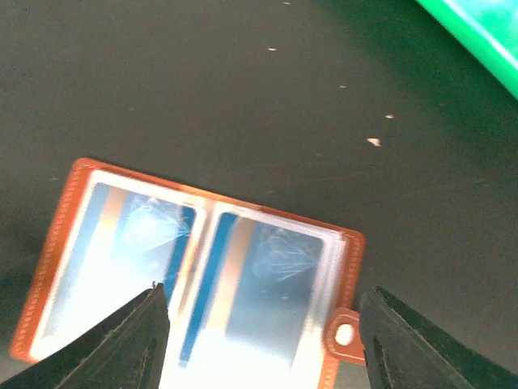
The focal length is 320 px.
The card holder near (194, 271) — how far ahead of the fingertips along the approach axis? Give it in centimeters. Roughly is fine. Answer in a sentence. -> To be level with the card holder near (194, 271), the gripper must still advance 6 centimeters.
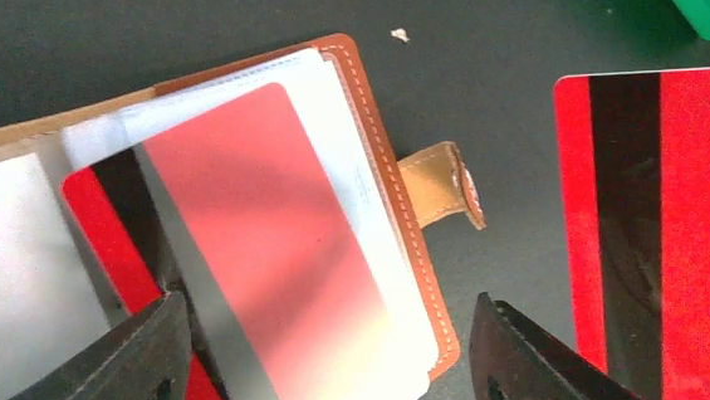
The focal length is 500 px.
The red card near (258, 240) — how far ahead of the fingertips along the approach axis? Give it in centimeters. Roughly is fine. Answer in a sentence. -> To be level with the red card near (258, 240), the gripper must still advance 2 centimeters.
